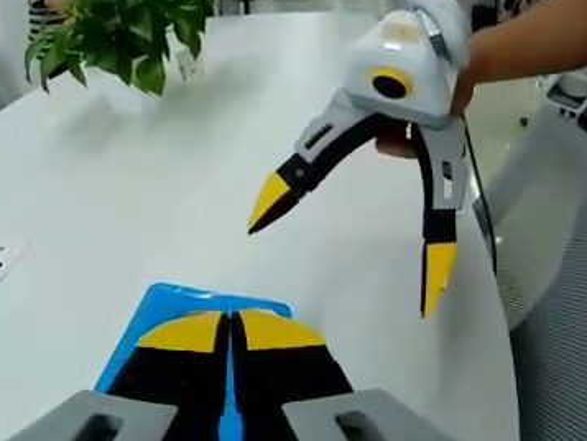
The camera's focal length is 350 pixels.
Input: Please give distance of the spot at pixel (451, 97) from the spot at pixel (374, 260). Use mm.
Output: 209 millimetres
Input: Depth reading at the spot at pixel (503, 139) in mm?
Output: I'd estimate 2096 millimetres.
Input: What's farther from the viewpoint: the spot at pixel (484, 107) or the spot at pixel (355, 356)?
Output: Probably the spot at pixel (484, 107).
Input: Which lies at a shorter distance from the camera: the spot at pixel (451, 97) or the spot at pixel (311, 295)?
Output: The spot at pixel (451, 97), it seems.
